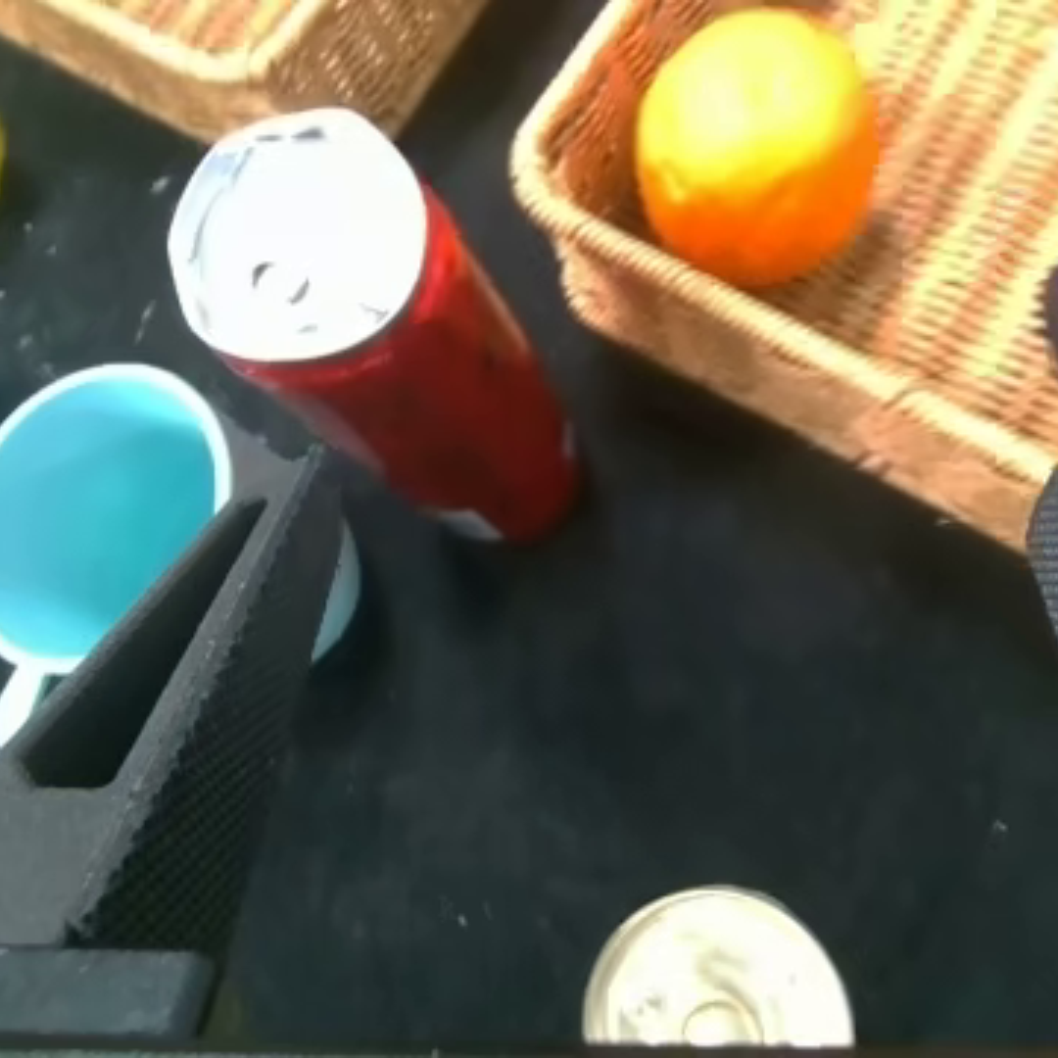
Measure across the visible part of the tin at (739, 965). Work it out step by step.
Actual size: about 6.0 cm
Edge pixels: (595, 964), (836, 967)
Apparent size = sqrt((836 - 595)^2 + (967 - 964)^2) = 241 px
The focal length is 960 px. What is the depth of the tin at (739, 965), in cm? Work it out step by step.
Depth = focal length * actual size / apparent size = 960 * 6.0 / 241 = 23.9 cm
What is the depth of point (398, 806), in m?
0.301
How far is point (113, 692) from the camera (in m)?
0.088
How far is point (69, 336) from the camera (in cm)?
37.1
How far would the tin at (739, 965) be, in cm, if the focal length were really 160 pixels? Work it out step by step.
Depth = focal length * actual size / apparent size = 160 * 6.0 / 241 = 4.0 cm
